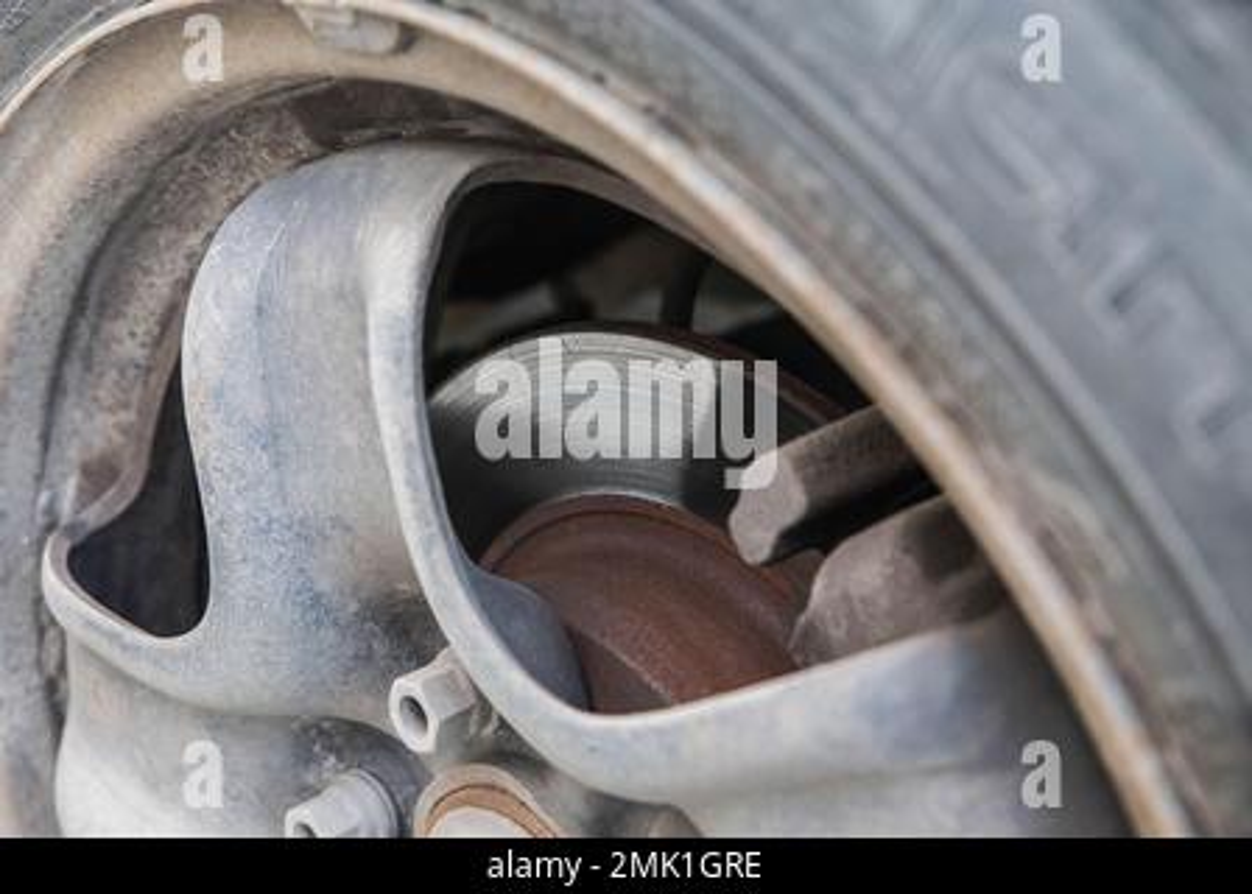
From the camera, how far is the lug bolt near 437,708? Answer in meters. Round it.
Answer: ~0.61 m
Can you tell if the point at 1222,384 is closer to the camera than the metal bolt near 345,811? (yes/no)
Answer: yes
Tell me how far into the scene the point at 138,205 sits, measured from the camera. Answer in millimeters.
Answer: ~649 mm
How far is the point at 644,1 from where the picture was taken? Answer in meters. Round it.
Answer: ~0.51 m
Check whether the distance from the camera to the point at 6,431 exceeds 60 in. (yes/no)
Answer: no
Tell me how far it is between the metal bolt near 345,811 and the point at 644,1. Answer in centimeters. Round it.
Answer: ~24 cm
